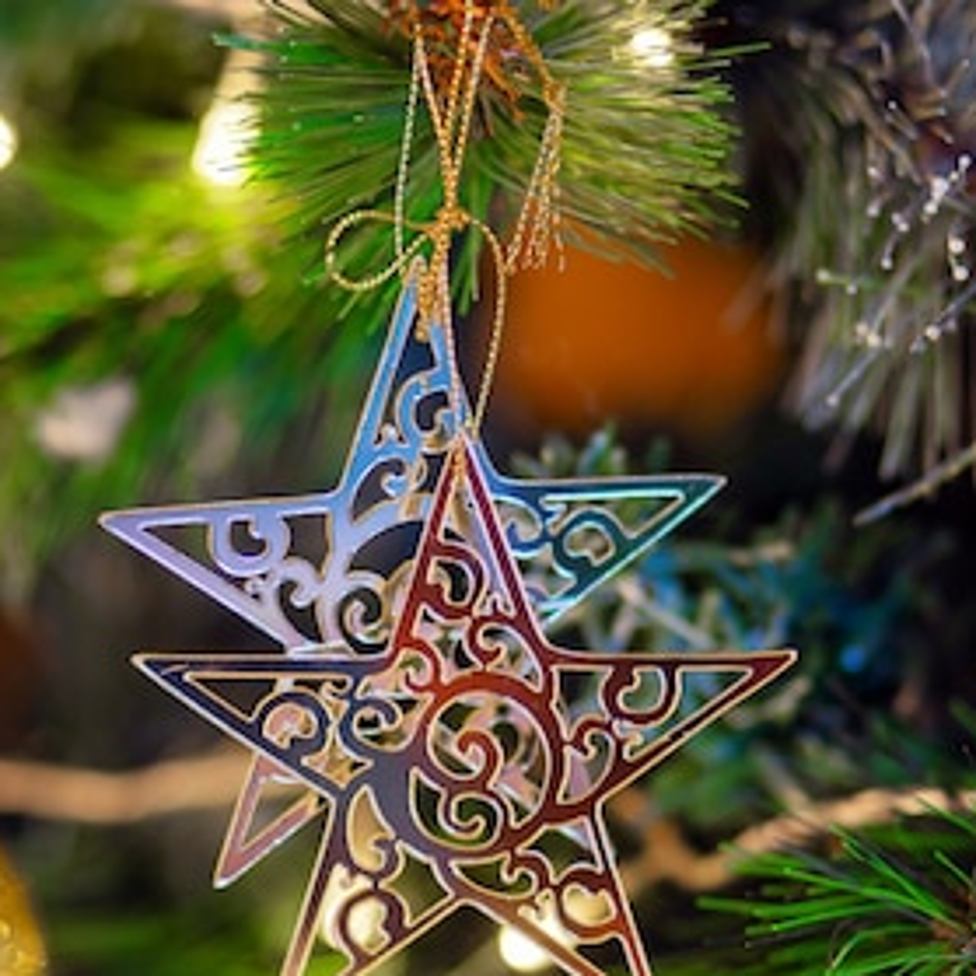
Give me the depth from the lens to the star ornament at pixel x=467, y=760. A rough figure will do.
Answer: approximately 37 centimetres
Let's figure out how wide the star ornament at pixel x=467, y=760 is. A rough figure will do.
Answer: approximately 8 centimetres
